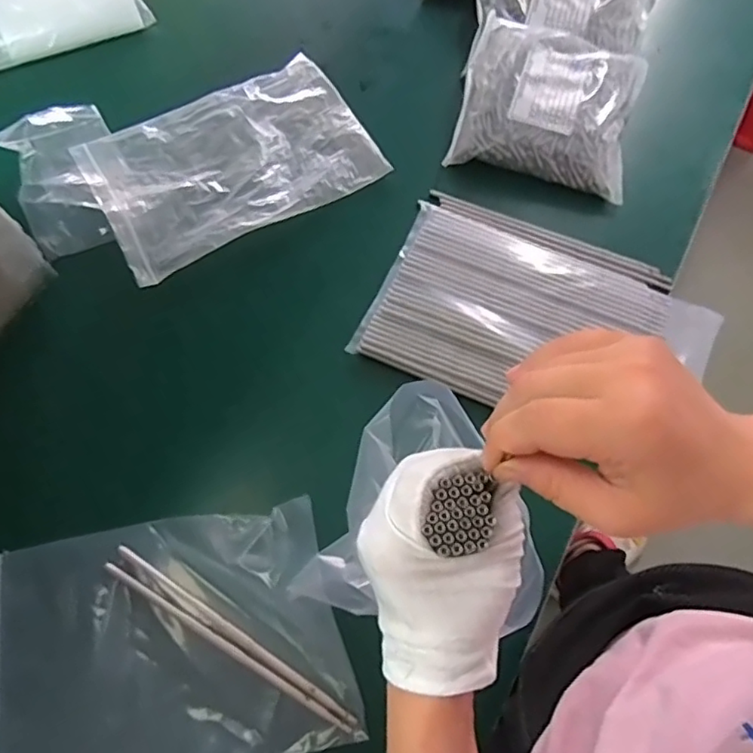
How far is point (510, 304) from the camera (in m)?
0.582
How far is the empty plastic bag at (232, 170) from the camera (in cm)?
65.9
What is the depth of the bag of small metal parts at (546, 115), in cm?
65.7
